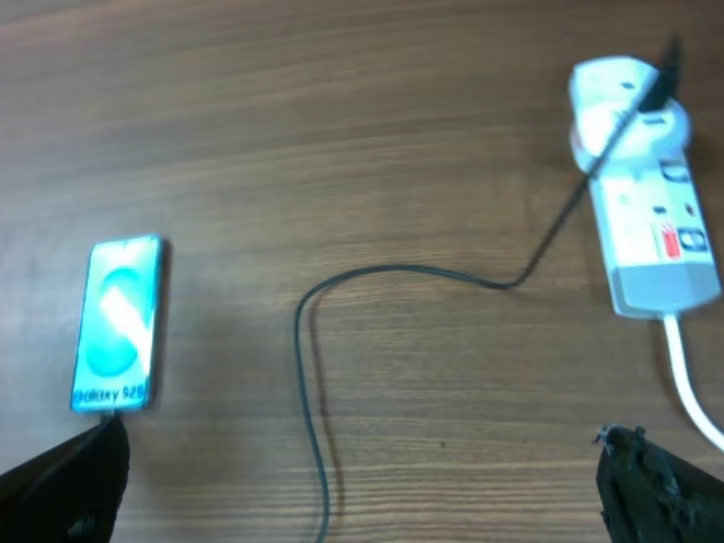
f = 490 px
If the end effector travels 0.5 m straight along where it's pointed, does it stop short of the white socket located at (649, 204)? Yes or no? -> no
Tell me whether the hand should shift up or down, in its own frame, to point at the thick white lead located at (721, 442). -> Move down.
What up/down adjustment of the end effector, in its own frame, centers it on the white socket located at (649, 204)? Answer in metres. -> Shift 0.030 m down.
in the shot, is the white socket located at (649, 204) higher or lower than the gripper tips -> The white socket located at (649, 204) is higher in the shot.
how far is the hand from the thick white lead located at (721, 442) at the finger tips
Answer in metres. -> Around 0.318 m, I'd say.
